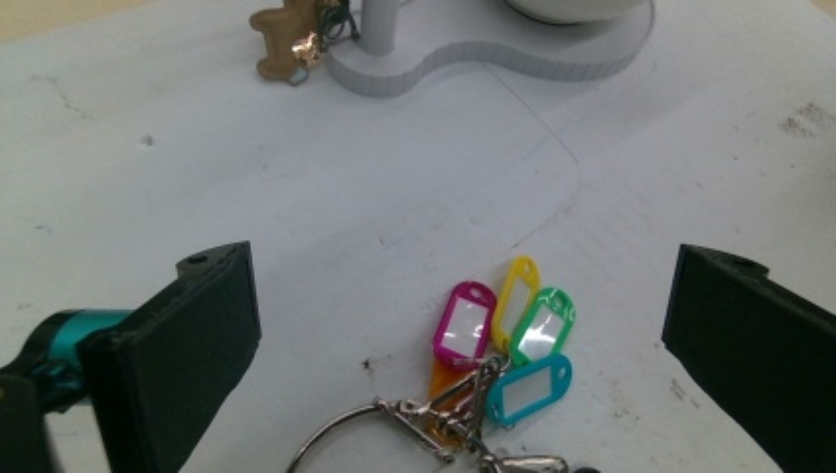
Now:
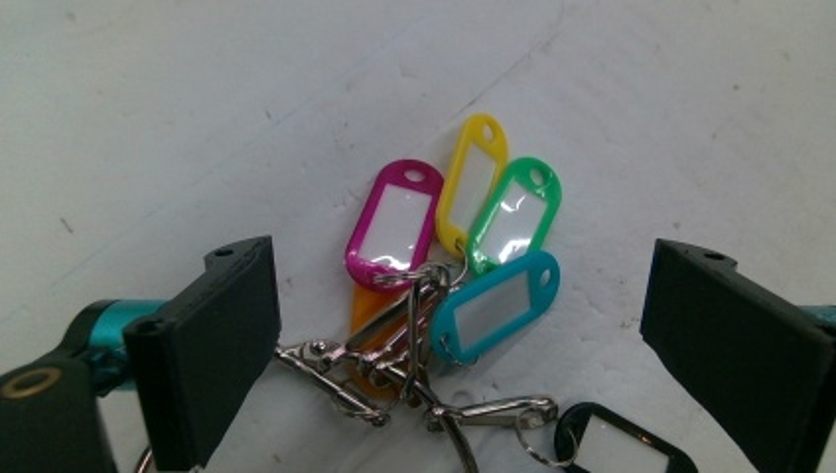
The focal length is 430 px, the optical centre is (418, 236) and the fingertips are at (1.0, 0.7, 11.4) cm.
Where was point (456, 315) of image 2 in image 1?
[503, 391]
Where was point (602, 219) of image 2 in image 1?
[603, 336]
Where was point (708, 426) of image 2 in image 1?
out of view
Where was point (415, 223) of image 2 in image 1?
[476, 326]
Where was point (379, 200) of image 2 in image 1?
[454, 307]
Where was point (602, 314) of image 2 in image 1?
[601, 405]
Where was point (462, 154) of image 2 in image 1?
[511, 282]
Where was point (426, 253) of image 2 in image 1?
[485, 347]
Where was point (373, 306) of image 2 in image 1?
[446, 379]
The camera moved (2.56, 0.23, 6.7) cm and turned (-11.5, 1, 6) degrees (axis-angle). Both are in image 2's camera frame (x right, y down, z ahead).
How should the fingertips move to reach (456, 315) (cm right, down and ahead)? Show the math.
In image 1: (503, 391)
Lens distortion: small
Without the rotation = (503, 391) rotated by (11.5, -1, -6) degrees = (502, 290)
Disparity in x = 502 − 456 = 46 px
Pixels from centre = 502 − 418 = 84 px
Depth = (focal length × move right − pixels from centre × move ahead) / disparity = (430 × 2.56 − 84 × 6.7) / 46 = (1100.8 − 562.8) / 46 = 538 / 46 = 11.7 cm
Right of the camera = (x − centre x) × depth / focal length = (456 − 418) × 11.7 / 430 = 1.0 cm
Down from the camera = (y − centre y) × depth / focal length = (315 − 236) × 11.7 / 430 = 2.1 cm
Offset = (right, down, depth) − fingertips = (1.0, 2.1, 11.7) − (1.0, 0.7, 11.4) = (0.0, 1.4, 0.3) cm
Between the fingers? maybe
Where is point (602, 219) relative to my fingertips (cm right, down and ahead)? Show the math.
In image 1: (603, 336)
Lens distortion: small
Without the rotation = (603, 336) rotated by (11.5, -1, -6) degrees = (595, 229)
Disparity in y = 229 − 219 = 10 px
Pixels from centre = 229 − 236 = -7 px
Depth = (focal length × move down − pixels from centre × move ahead) / disparity = (430 × 0.23 − (-7) × 6.7) / 10 = (98.9 − (-46.9)) / 10 = 145.8 / 10 = 14.6 cm
Right of the camera = (x − centre x) × depth / focal length = (602 − 418) × 14.6 / 430 = 6.2 cm
Down from the camera = (y − centre y) × depth / focal length = (219 − 236) × 14.6 / 430 = -0.6 cm
Offset = (right, down, depth) − fingertips = (6.2, -0.6, 14.6) − (1.0, 0.7, 11.4) = (5.2, -1.3, 3.2) cm
Between the fingers? no
